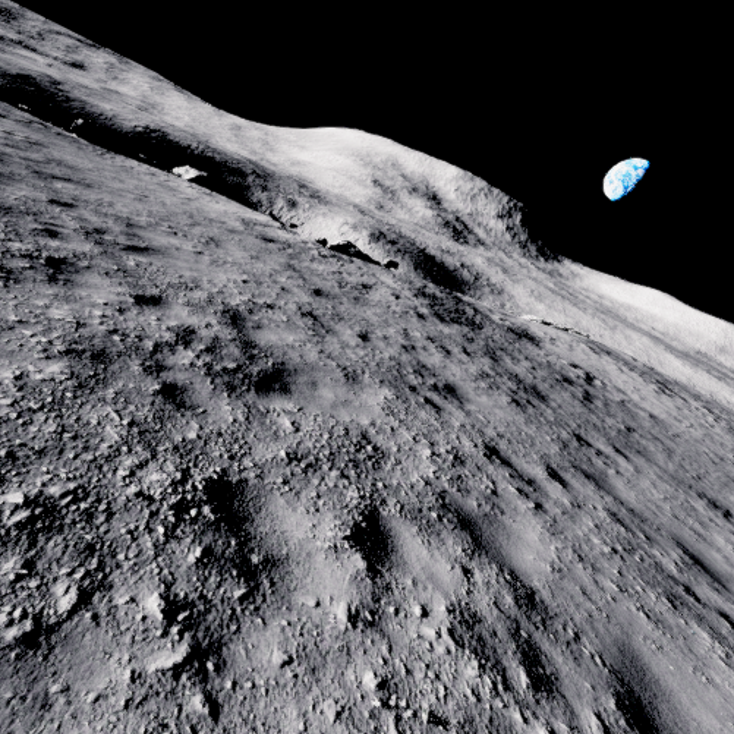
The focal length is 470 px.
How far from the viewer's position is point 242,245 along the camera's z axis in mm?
11871

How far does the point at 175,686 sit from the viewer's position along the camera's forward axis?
189cm

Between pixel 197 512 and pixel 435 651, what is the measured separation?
5.06ft

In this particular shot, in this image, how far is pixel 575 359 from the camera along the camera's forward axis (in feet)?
66.8

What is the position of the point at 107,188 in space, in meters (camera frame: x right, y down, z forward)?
(-6.13, -4.24, 10.91)

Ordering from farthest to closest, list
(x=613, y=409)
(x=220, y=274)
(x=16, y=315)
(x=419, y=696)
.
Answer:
(x=613, y=409) > (x=220, y=274) > (x=16, y=315) > (x=419, y=696)

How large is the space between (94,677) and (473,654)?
1.94 m

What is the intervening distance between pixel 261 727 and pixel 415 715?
29.3 inches

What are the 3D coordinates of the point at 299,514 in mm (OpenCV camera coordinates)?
(-453, 989, 3228)

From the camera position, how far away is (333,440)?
4.51 meters

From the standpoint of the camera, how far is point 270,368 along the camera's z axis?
216 inches

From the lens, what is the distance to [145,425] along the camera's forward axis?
336cm

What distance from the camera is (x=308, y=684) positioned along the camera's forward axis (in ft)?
7.02

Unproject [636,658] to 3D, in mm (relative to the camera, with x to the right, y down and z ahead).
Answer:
(1928, 2075, 3460)

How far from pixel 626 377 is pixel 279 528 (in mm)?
23767

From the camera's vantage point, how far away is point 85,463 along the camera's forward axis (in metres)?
2.74

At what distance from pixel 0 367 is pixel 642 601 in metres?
5.49

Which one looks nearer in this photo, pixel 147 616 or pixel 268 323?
pixel 147 616

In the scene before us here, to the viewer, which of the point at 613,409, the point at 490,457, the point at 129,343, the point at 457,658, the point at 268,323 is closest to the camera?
the point at 457,658

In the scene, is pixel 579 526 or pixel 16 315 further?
pixel 579 526

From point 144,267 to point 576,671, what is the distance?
6.87 m

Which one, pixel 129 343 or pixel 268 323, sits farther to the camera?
pixel 268 323

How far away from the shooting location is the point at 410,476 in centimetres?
452
